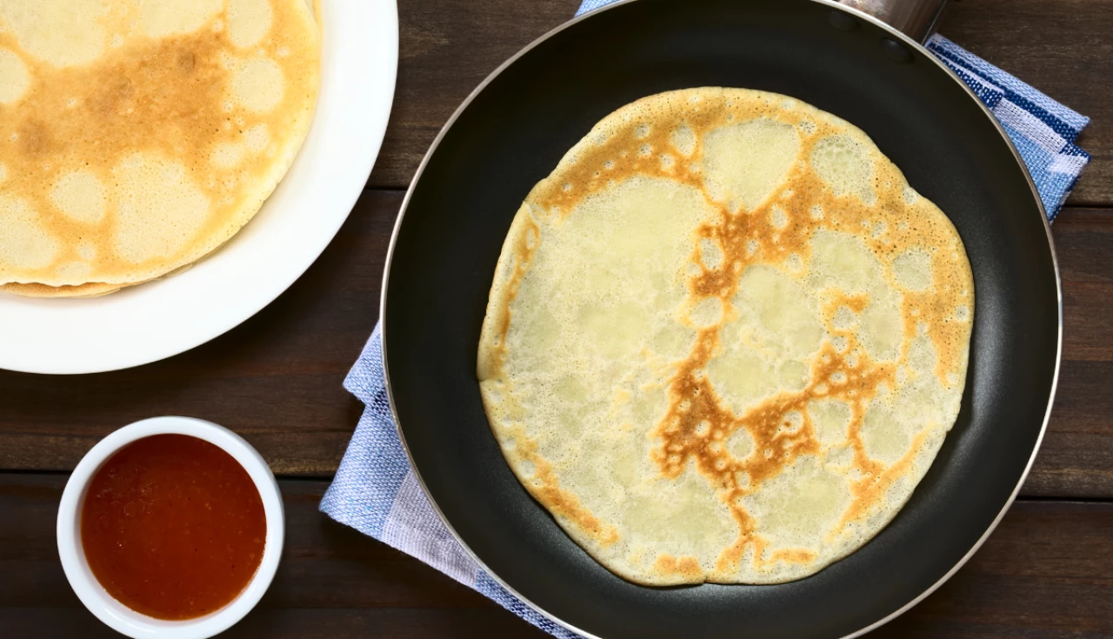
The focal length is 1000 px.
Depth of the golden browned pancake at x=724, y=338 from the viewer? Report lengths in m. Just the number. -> 0.385
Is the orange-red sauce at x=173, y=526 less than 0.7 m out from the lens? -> yes
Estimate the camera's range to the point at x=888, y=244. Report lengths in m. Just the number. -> 0.386
